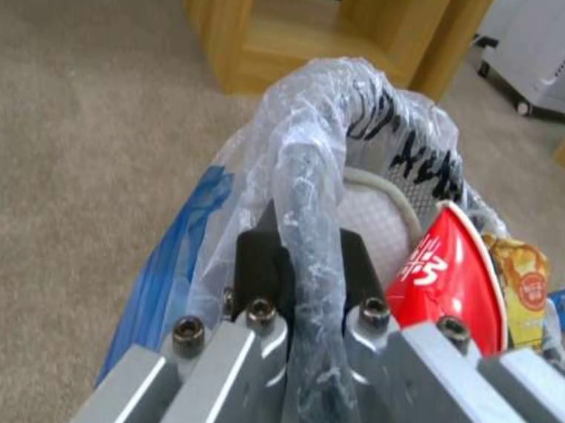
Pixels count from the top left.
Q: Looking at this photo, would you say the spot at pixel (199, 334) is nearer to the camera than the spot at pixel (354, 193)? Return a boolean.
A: True
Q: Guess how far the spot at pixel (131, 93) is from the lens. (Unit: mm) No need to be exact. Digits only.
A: 681
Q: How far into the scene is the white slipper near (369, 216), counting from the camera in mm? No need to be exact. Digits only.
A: 168
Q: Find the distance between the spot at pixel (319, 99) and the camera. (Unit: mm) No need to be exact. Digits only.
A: 138
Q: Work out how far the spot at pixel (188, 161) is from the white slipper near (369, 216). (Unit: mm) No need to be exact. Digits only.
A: 510
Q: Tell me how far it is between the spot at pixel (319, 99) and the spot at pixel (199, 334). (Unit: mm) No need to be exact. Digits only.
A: 81
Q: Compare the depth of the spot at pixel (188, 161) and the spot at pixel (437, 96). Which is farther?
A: spot at pixel (437, 96)
